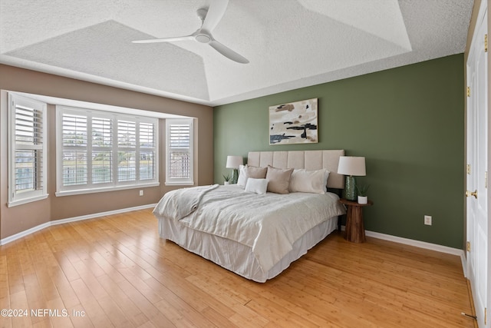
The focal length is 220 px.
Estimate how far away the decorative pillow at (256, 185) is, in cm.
358.2
